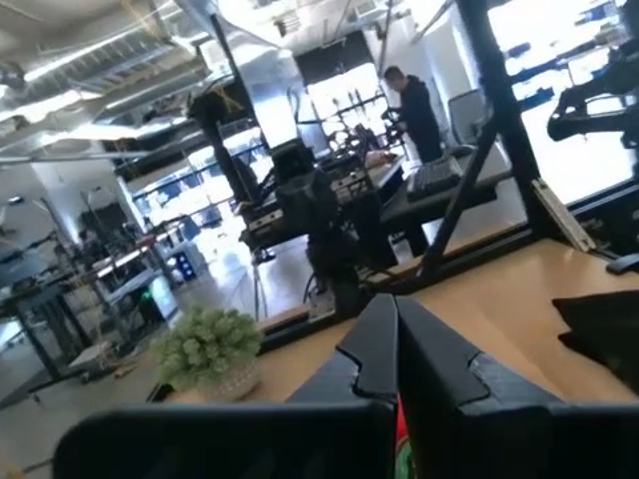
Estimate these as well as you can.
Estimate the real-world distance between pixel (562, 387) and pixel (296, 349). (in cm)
43.0cm
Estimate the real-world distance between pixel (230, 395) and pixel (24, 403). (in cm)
437.7cm
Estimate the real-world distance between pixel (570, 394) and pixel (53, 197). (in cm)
534.3cm
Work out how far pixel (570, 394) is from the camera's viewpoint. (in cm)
36.8cm
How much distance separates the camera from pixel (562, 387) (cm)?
38.1cm
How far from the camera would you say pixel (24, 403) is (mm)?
4012mm
